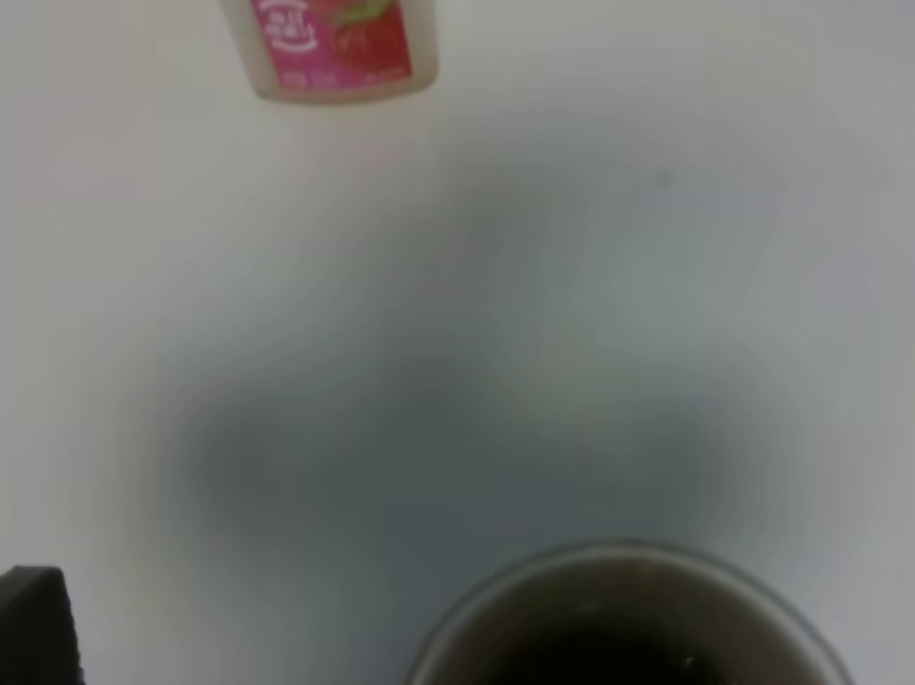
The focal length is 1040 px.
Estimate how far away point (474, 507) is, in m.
0.272
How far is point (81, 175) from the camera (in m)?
0.315
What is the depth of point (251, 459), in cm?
27.7
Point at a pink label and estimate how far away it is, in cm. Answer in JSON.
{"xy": [323, 50], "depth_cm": 30.4}
